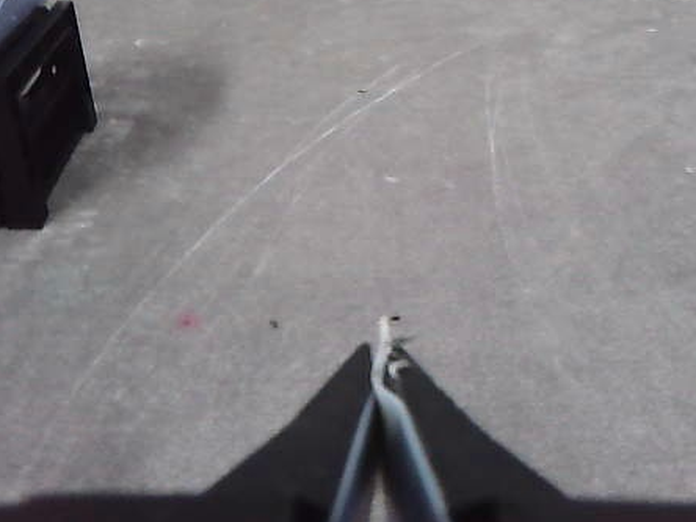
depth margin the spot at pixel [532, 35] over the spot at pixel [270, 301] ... 0.292 m.
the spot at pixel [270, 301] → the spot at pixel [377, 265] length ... 0.056 m.
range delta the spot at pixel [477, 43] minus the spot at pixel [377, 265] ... 0.249 m.
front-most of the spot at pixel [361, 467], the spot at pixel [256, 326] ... The spot at pixel [361, 467].
